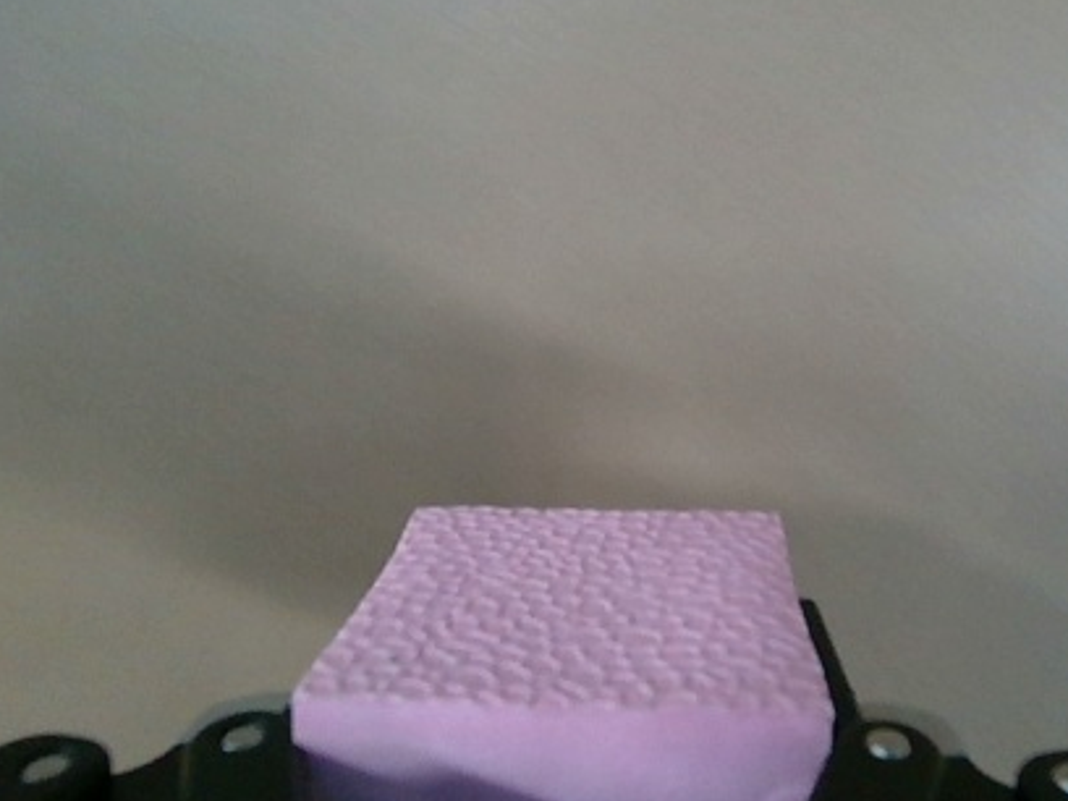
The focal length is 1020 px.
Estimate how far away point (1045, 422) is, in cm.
22.9
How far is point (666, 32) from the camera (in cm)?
21.7
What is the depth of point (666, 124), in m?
0.221
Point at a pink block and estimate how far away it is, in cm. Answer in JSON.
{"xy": [551, 676], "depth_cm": 12.0}
